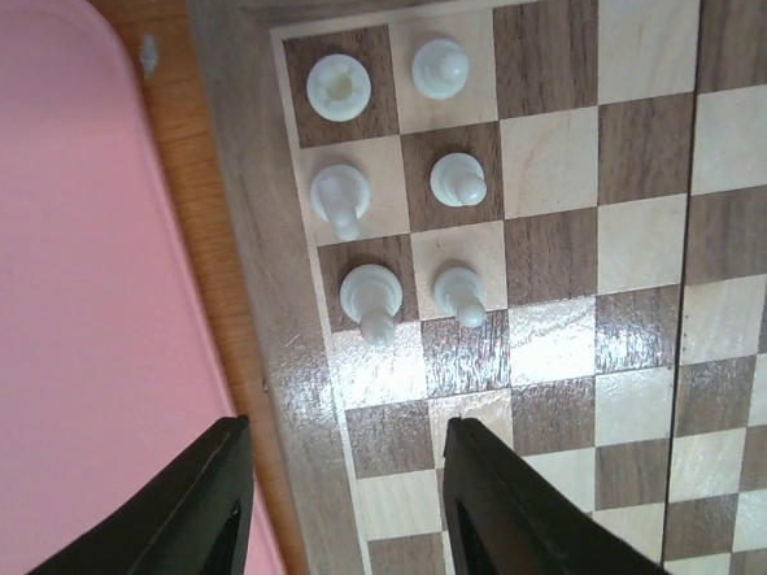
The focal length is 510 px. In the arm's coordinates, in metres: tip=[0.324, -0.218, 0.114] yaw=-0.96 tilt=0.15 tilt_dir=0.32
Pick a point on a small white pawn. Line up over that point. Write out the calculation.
Small white pawn: at (370, 290)
Spot straight below the gripper: (341, 311)
Error right in the image ≈ 0.009 m
Error up in the image ≈ 0.008 m
Image right, in the arm's axes = (cos(yaw), sin(yaw)) = (cos(-0.96), sin(-0.96)) = (0.574, -0.819)
Image up, in the arm's axes = (-sin(yaw), cos(yaw)) = (0.819, 0.574)
Move = error right × image right + error up × image up = 0.009 × (0.574, -0.819) + 0.008 × (0.819, 0.574) = (0.012, -0.003) m
Target = tip + move = (0.324, -0.218) + (0.012, -0.003) = (0.336, -0.221) m
Length of the move = √(0.012² + (-0.003)²) = 0.012 m
Lined up before the move (within 0.02 m)? 0.012 < 0.02, so yes
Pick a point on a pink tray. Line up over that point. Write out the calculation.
Pink tray: at (82, 377)
Spot straight below the gripper: (341, 311)
Error right in the image ≈ -0.100 m
Error up in the image ≈ -0.037 m
Image right, in the arm's axes = (cos(yaw), sin(yaw)) = (cos(-0.96), sin(-0.96)) = (0.574, -0.819)
Image up, in the arm's axes = (-sin(yaw), cos(yaw)) = (0.819, 0.574)
Move = error right × image right + error up × image up = -0.100 × (0.574, -0.819) + (-0.037) × (0.819, 0.574) = (-0.088, 0.061) m
Target = tip + move = (0.324, -0.218) + (-0.088, 0.061) = (0.236, -0.157) m
Length of the move = √((-0.088)² + 0.061²) = 0.107 m
Lined up before the move (within 0.02 m)? 0.107 ≥ 0.02, so no
